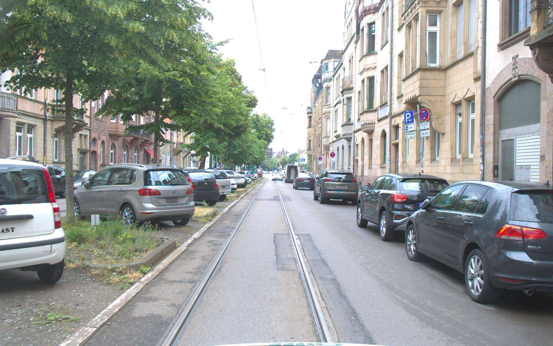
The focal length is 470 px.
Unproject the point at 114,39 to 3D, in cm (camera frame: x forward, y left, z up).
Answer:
(848, 304, 227)

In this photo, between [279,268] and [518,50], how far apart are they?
10.1 m

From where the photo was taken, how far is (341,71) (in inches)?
1839

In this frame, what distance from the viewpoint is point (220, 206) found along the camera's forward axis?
61.1 ft

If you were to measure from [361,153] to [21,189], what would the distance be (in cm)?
3199

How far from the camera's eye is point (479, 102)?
51.3ft

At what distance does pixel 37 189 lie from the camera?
18.2ft

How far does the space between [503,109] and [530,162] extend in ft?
7.55

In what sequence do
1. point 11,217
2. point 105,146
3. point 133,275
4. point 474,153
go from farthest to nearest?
1. point 105,146
2. point 474,153
3. point 133,275
4. point 11,217

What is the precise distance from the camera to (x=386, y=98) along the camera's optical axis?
94.8 ft

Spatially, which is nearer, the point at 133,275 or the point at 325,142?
the point at 133,275

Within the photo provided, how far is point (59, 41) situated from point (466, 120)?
44.3ft

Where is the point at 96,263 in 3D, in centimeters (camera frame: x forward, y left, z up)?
(653, 259, -125)

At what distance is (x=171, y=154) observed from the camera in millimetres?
69622

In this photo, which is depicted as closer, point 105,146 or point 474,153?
point 474,153

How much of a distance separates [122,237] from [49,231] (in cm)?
299

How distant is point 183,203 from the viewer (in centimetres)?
1170

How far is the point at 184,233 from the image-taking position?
420 inches

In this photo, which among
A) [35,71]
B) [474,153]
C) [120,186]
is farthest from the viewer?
[474,153]

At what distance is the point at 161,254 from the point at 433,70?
14583mm

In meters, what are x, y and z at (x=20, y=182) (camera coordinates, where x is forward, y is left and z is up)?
(5.44, 3.05, -0.14)

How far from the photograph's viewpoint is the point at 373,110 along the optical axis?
3135cm

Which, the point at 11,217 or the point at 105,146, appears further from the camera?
the point at 105,146
